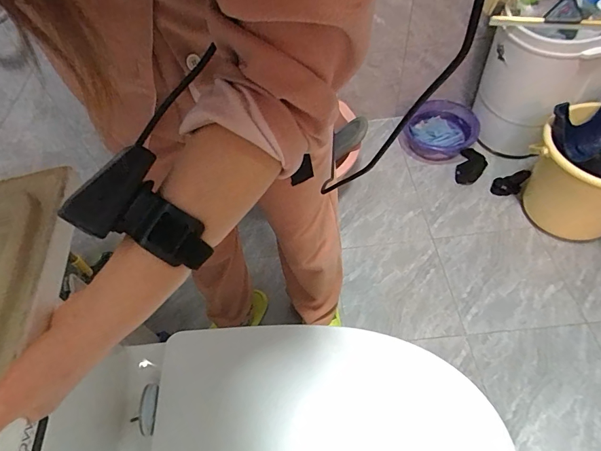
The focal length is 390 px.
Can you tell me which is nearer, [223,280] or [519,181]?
[223,280]

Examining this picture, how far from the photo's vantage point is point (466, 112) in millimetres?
1435

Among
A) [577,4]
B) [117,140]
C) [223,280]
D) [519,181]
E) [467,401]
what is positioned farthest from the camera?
[519,181]

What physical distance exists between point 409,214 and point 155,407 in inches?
38.72

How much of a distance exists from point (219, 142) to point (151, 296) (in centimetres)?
11.6

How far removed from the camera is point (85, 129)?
3.445ft

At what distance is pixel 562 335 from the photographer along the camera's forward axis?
103.9 centimetres

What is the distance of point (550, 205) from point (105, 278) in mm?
1410

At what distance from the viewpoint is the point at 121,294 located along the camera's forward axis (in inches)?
10.17

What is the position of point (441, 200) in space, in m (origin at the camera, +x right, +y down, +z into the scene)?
(0.462, -0.082, 1.298)

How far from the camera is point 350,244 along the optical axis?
1212mm

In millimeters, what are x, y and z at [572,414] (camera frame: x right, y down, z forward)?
(633, 440, 926)

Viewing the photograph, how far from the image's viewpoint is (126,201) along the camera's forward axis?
0.889 ft

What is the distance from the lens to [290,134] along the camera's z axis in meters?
0.267

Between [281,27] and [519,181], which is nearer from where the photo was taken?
[281,27]

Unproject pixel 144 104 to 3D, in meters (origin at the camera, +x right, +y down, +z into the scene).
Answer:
(-0.169, -0.131, 0.415)

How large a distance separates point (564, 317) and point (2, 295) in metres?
1.251

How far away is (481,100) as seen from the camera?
1.387m

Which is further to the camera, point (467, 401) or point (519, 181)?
point (519, 181)

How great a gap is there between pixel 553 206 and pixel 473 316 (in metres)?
0.507

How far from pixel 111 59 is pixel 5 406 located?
310 mm

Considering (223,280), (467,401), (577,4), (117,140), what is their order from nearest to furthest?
(117,140) < (467,401) < (223,280) < (577,4)

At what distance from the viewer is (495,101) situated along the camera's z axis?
1.335 m
